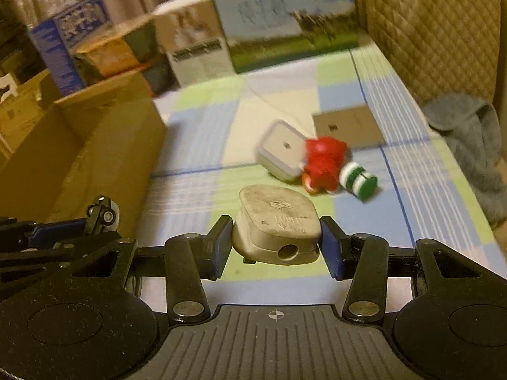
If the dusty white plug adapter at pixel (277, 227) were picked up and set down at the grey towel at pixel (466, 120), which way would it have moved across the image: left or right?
right
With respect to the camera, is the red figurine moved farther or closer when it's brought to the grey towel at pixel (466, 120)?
farther
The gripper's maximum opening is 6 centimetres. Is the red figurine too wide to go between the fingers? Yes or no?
no
